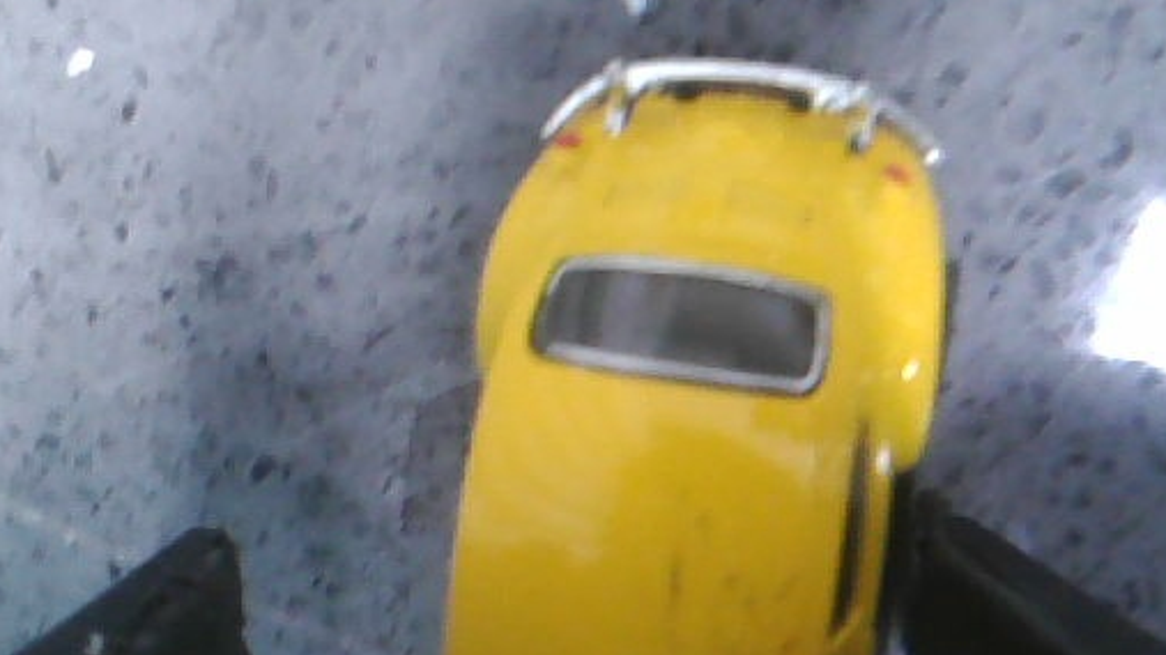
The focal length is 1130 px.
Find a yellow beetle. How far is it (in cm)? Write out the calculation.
Position in the image: (711, 302)
Opposite edges: (465, 485), (886, 528)
Size in pixels = √((886 − 465)² + (528 − 485)²) = 423 px
True size ≈ 3.5 cm
Distance = focal length × true size / size in pixels = 1130 × 3.5 / 423 = 9.3 cm
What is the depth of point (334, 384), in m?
0.144
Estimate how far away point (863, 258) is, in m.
0.096
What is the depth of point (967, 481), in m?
0.123
